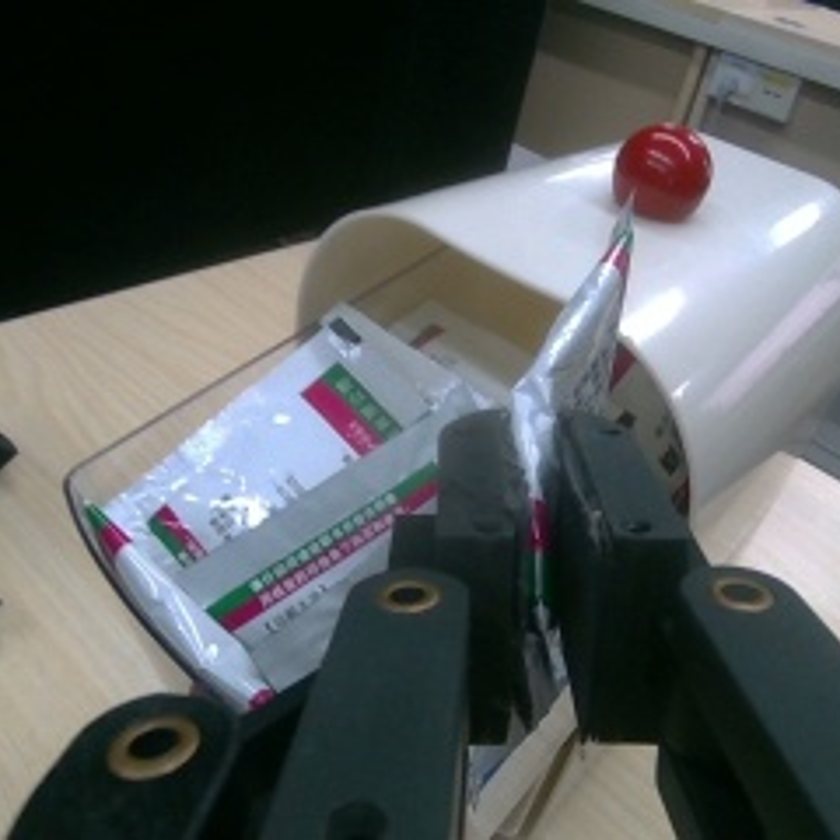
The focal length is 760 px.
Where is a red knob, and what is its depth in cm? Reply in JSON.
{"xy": [663, 169], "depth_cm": 19.7}
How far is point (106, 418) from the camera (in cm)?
41.8
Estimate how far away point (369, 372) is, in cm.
20.5
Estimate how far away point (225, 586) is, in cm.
15.3
